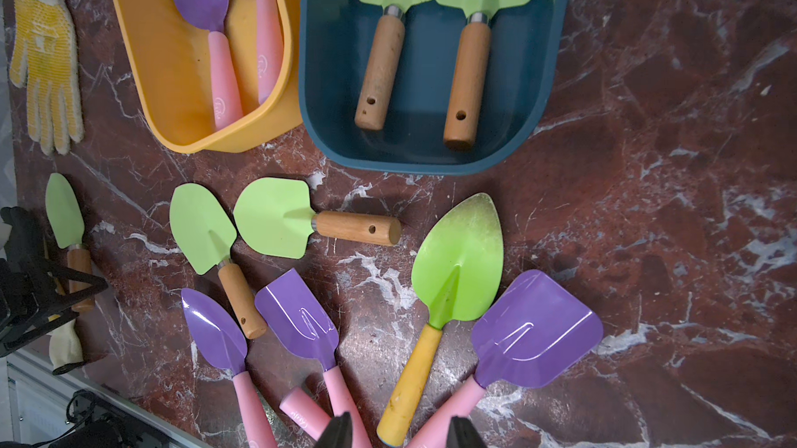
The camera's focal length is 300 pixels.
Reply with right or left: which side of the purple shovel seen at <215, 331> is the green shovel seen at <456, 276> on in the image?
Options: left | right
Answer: right
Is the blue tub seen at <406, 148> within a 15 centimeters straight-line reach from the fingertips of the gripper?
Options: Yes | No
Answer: No
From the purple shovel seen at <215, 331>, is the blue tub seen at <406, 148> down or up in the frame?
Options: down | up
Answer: up
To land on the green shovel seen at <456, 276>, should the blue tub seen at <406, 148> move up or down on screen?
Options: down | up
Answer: down
